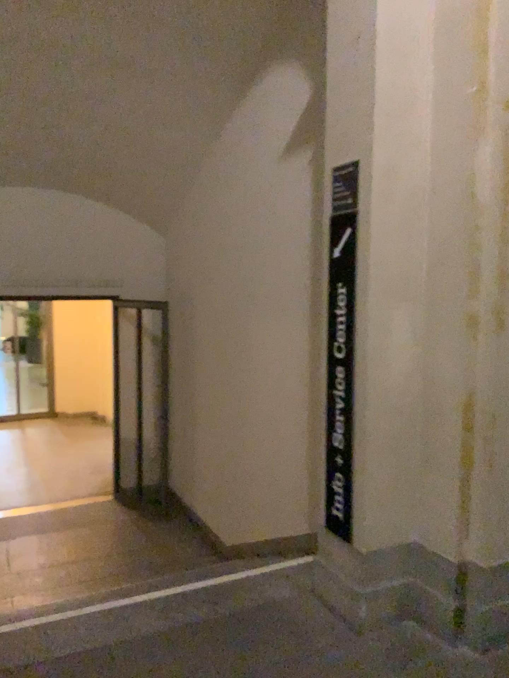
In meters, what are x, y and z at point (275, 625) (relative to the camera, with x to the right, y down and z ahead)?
(0.09, 1.30, 2.58)

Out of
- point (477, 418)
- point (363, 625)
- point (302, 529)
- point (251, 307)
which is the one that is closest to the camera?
point (477, 418)

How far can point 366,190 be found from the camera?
241 centimetres

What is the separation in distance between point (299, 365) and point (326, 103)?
160 cm

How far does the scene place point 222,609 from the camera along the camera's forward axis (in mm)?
2701

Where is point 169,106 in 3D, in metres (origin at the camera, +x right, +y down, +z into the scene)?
(-0.69, -1.87, 4.62)

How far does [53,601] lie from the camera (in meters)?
3.64

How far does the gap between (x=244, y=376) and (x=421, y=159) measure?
2386mm

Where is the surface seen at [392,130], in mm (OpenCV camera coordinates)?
(578, -877, 2418)

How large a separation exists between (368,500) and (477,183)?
1.43 meters

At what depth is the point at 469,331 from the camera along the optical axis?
7.80 ft

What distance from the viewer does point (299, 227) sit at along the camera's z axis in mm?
3629

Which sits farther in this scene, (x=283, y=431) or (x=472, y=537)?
(x=283, y=431)

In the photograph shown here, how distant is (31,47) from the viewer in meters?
4.09

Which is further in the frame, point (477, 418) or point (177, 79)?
point (177, 79)

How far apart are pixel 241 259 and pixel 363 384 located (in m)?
2.21

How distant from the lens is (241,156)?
14.4 feet

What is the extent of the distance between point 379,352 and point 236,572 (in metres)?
1.43

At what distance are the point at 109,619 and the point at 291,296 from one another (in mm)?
2119

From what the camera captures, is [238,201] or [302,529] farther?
[238,201]

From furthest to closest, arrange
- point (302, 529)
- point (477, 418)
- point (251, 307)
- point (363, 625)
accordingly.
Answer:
point (251, 307), point (302, 529), point (363, 625), point (477, 418)

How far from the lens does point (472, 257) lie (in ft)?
7.67

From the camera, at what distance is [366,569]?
8.52 feet
